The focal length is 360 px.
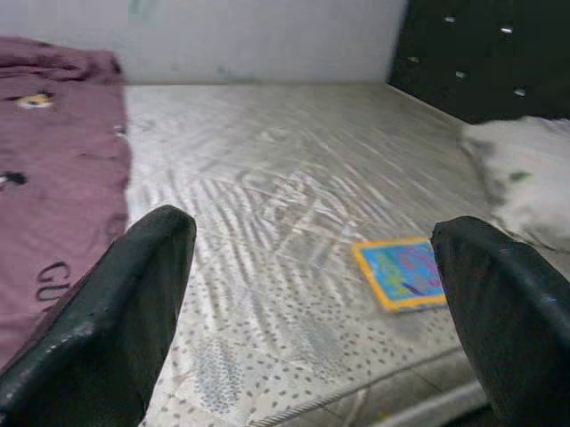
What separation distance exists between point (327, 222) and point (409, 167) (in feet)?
1.30

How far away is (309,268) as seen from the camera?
63.4 centimetres

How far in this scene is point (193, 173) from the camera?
0.85 meters

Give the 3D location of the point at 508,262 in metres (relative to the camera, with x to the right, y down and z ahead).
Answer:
(0.045, 0.011, 0.073)

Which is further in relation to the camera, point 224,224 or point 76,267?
point 224,224

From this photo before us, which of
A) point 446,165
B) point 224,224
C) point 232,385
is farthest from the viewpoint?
point 446,165

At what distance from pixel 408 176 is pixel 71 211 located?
78.1cm

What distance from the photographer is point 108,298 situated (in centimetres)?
6.1

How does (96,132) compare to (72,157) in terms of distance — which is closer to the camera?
(72,157)

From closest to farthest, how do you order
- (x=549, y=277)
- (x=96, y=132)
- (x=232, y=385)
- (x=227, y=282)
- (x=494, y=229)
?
(x=549, y=277) → (x=494, y=229) → (x=232, y=385) → (x=227, y=282) → (x=96, y=132)

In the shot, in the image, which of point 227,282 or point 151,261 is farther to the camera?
point 227,282

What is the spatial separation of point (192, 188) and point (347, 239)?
35.3 cm

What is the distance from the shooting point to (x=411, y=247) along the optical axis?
702 mm

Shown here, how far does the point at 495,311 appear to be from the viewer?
0.247 ft

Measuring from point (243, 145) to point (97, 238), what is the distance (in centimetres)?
51.4

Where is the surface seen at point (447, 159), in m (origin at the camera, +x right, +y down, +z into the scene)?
(0.492, -0.151, 1.095)

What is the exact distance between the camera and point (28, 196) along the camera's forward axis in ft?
2.25

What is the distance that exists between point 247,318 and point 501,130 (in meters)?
0.91

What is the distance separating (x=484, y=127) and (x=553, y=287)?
1.20 m

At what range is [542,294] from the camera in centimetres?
6.5

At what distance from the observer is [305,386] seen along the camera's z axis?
1.497ft

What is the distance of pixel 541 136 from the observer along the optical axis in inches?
36.22

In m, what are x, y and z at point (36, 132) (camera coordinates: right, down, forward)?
(-0.599, -0.188, 0.886)
